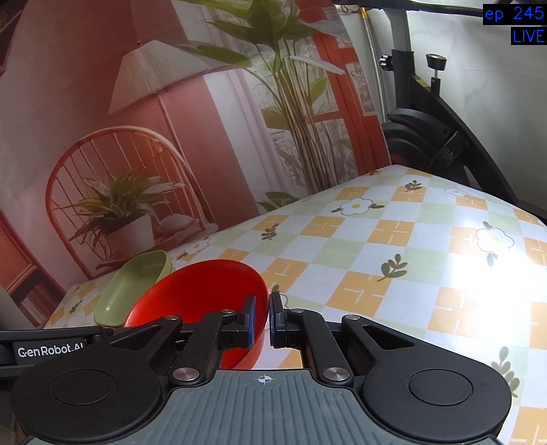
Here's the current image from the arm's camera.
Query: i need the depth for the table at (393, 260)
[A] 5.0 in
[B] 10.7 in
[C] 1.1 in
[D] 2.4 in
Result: B
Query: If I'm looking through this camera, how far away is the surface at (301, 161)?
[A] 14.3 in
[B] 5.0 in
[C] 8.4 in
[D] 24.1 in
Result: D
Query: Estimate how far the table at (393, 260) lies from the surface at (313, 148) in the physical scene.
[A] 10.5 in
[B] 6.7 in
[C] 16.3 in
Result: C
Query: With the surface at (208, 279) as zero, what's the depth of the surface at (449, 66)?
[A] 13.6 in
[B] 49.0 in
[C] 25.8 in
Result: A
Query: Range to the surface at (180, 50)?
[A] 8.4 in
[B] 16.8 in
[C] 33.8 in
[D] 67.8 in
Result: B
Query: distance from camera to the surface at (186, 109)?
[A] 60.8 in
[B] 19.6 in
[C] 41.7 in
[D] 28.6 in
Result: B
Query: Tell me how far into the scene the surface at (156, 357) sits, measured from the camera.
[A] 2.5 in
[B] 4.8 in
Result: A
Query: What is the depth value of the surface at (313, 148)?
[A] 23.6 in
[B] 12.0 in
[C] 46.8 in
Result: A
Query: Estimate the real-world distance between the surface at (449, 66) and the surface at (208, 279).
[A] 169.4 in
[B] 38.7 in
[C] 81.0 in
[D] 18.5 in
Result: B
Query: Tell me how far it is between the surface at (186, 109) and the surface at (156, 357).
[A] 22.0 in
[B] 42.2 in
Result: A
